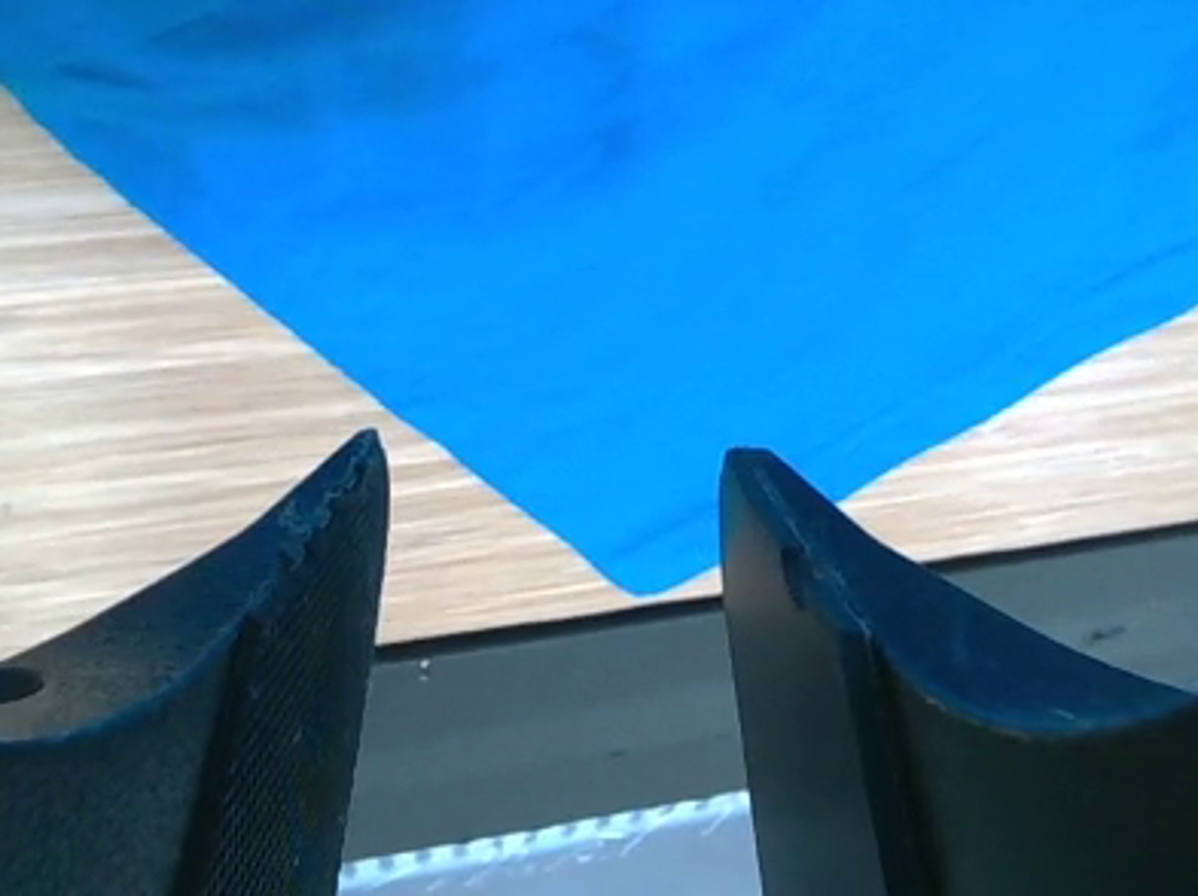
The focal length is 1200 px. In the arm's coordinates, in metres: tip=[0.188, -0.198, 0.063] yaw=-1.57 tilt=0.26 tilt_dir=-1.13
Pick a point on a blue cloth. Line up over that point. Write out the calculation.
Blue cloth: at (678, 44)
Where the gripper would land: (483, 204)
Offset right in the picture ≈ 0.029 m
Offset up in the picture ≈ 0.026 m
Picture right, in the arm's axes = (cos(yaw), sin(yaw)) = (cos(-1.57), sin(-1.57)) = (0.001, -1.000)
Picture up, in the arm's axes = (-sin(yaw), cos(yaw)) = (1.000, 0.001)
Move = offset right * picture right + offset up * picture up = 0.029 * (0.001, -1.000) + 0.026 * (1.000, 0.001) = (0.026, -0.029) m
New position = tip + move = (0.188, -0.198) + (0.026, -0.029) = (0.214, -0.227) m
Distance to move = sqrt(0.026^2 + (-0.029)^2) = 0.039 m
Lined up before moving (within 0.02 m)? 0.039 >= 0.02, so no
